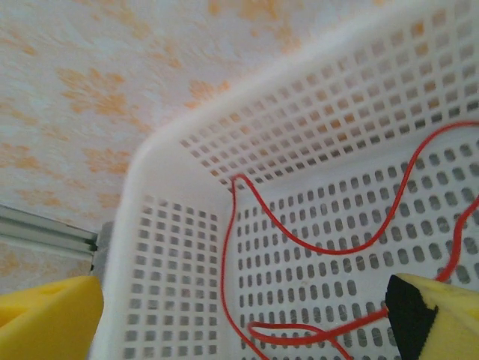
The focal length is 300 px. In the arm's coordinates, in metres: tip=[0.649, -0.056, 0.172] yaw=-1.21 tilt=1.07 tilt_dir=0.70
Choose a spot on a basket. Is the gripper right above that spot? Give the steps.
Basket: pixel (325, 129)
Spot straight below the gripper: (355, 320)
Error right in the picture ≈ 0.013 m (measured parallel to the ground, though from here the point appears left of the landing spot)
Error up in the picture ≈ 0.132 m
Picture right, in the arm's axes = (cos(yaw), sin(yaw)) = (cos(-1.21), sin(-1.21)) = (0.353, -0.936)
Picture up, in the arm's axes = (-sin(yaw), cos(yaw)) = (0.936, 0.353)
Move = error right × picture right + error up × picture up = 0.013 × (0.353, -0.936) + 0.132 × (0.936, 0.353) = (0.128, 0.034) m
Goal = tip + move = (0.649, -0.056) + (0.128, 0.034) = (0.777, -0.022) m
Length of the move = √(0.128² + 0.034²) = 0.132 m
Lined up (within 0.02 m)? 0.132 ≥ 0.02, so no
